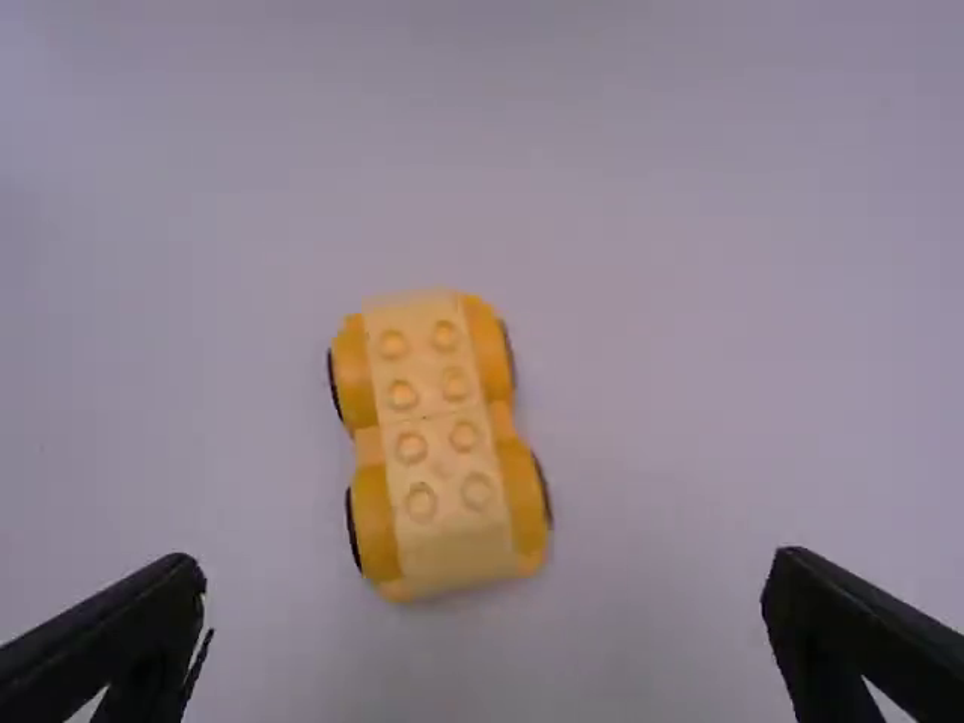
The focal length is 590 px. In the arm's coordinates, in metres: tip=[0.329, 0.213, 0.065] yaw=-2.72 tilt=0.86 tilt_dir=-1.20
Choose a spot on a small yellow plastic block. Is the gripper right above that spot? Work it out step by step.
Small yellow plastic block: at (449, 505)
Where the gripper would land: (470, 603)
Offset right in the picture ≈ -0.008 m
Offset up in the picture ≈ 0.024 m
Picture right, in the arm's axes = (cos(yaw), sin(yaw)) = (cos(-2.72), sin(-2.72)) = (-0.912, -0.409)
Picture up, in the arm's axes = (-sin(yaw), cos(yaw)) = (0.409, -0.912)
Move = offset right · picture right + offset up · picture up = -0.008 · (-0.912, -0.409) + 0.024 · (0.409, -0.912) = (0.017, -0.019) m
Goal = tip + move = (0.329, 0.213) + (0.017, -0.019) = (0.346, 0.194) m
Length of the move = √(0.017² + (-0.019)²) = 0.025 m
Lined up (within 0.02 m)? 0.025 ≥ 0.02, so no
